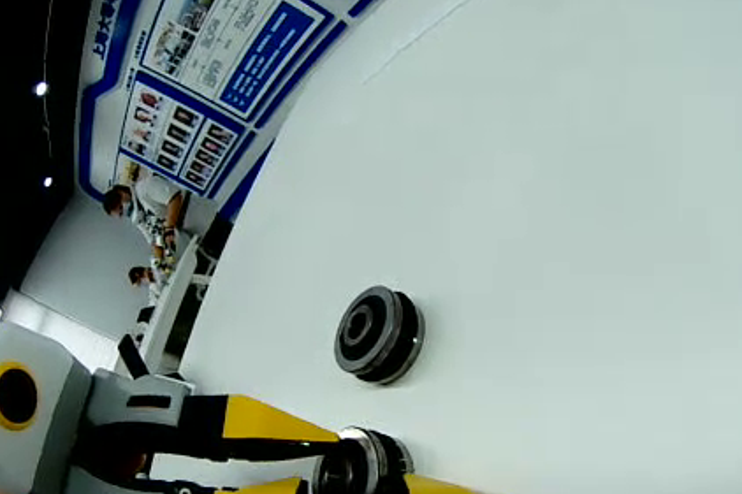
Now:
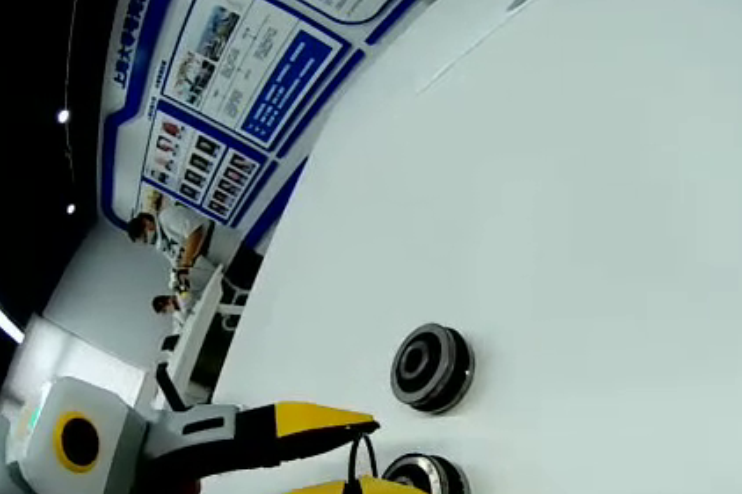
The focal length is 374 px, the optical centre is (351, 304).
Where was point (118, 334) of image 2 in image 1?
[95, 308]
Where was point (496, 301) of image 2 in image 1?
[448, 265]
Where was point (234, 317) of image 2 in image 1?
[205, 287]
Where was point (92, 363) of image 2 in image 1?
[68, 336]
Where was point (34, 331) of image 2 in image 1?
[11, 307]
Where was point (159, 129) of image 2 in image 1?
[137, 100]
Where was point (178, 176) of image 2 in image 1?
[155, 147]
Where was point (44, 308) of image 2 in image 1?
[21, 283]
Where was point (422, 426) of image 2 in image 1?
[364, 397]
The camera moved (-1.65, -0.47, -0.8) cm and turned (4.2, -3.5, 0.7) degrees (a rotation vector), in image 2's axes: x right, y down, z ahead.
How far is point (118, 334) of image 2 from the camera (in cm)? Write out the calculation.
In image 1: (95, 308)
Lens distortion: too large to triangulate
Depth ≈ 363.1 cm
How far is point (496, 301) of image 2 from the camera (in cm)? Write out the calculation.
In image 1: (448, 265)
Lens distortion: too large to triangulate
Depth ≈ 17.3 cm
